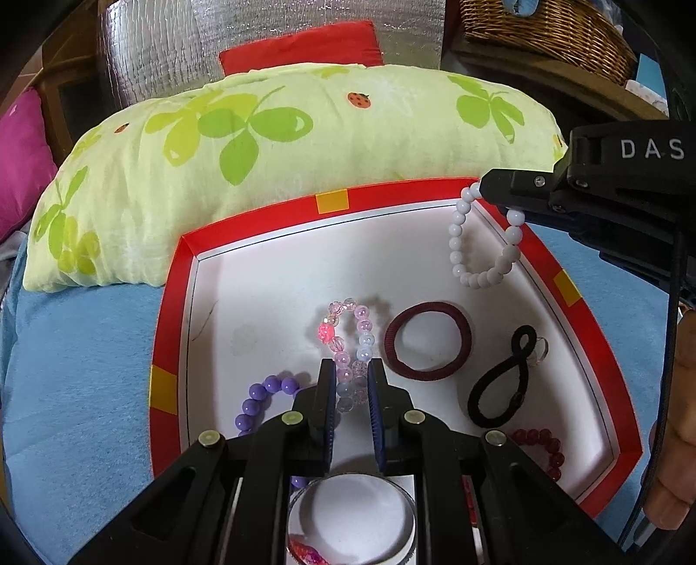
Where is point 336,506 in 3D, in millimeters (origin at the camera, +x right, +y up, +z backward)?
(-5, -99, -99)

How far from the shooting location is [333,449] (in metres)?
0.12

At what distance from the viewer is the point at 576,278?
0.615 ft

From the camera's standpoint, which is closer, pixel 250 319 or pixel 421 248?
pixel 250 319

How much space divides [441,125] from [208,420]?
0.27 metres

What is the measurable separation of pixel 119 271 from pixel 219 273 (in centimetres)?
10.6

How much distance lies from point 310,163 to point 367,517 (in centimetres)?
22.3

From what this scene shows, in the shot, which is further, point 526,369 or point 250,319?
point 250,319

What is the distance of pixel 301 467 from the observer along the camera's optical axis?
68 millimetres

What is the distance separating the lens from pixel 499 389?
12.6cm

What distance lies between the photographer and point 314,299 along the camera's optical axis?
16.9 cm

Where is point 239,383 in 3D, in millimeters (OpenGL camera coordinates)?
(-62, -49, -139)

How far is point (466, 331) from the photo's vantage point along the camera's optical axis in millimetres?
144

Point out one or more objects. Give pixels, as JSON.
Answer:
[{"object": "wicker basket", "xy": [543, 34]}, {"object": "dark red bead bracelet", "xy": [542, 447]}, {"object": "maroon hair tie", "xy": [429, 341]}, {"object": "red cushion", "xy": [300, 47]}, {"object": "purple bead bracelet", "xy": [260, 399]}, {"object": "clear bangle", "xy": [352, 517]}]

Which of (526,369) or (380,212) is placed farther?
(380,212)

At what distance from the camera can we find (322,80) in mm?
174

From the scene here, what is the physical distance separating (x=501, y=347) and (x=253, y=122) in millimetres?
229

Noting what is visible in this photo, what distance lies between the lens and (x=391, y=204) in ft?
0.70
